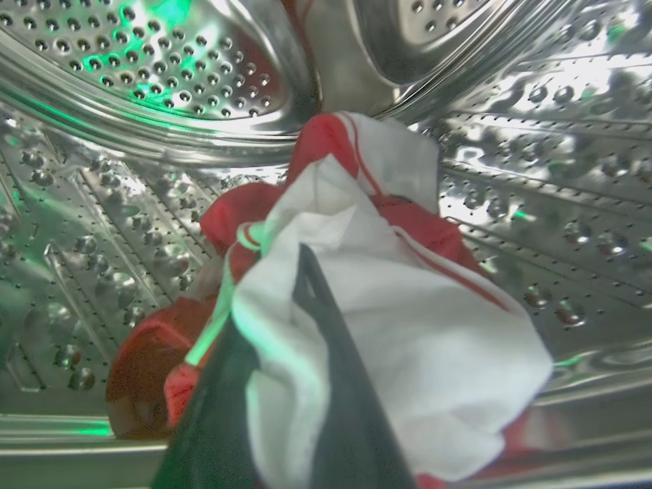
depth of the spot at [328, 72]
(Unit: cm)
It's 30.8 centimetres away.
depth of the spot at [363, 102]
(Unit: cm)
It's 33.4 centimetres away.
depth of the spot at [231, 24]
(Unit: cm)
It's 27.0 centimetres away.
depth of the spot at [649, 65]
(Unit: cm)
It's 22.6 centimetres away.
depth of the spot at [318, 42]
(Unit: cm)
It's 28.4 centimetres away.
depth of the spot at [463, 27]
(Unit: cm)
It's 29.3 centimetres away.
